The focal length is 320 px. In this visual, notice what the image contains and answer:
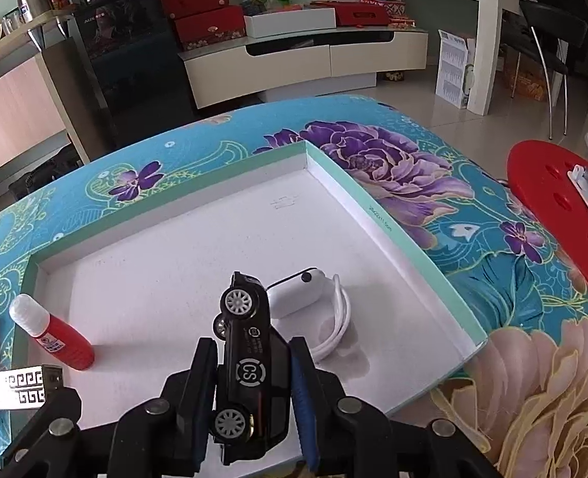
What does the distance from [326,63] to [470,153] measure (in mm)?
753

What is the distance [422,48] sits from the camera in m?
1.46

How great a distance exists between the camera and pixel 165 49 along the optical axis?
0.97 metres

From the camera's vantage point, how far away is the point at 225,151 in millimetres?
341

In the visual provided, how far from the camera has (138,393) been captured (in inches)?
6.51

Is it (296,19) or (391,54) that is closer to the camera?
(296,19)

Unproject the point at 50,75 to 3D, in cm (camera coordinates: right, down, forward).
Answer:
(-68.6, -51.4, 63.3)

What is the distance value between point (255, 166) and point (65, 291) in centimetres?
21.2

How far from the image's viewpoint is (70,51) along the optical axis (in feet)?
2.88

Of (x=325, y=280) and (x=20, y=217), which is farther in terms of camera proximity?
(x=20, y=217)

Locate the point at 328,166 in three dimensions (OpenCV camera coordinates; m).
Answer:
(0.031, -0.064, 0.273)

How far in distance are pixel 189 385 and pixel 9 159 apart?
166.9 cm

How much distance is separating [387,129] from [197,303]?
298mm

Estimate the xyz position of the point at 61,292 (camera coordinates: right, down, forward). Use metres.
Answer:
(-0.209, 0.045, 0.225)

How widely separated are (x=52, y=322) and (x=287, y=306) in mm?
147

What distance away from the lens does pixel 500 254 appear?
0.22 metres

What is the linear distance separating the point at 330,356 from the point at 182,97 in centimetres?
124.7

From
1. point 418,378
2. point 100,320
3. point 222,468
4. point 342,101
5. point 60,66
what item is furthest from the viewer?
point 60,66

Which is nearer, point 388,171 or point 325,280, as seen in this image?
point 325,280

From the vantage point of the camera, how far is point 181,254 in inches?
9.63

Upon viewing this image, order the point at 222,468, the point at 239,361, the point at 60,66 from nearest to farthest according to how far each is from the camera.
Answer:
the point at 239,361
the point at 222,468
the point at 60,66

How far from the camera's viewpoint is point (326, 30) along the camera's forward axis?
1248 millimetres

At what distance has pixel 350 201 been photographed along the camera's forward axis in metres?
0.26
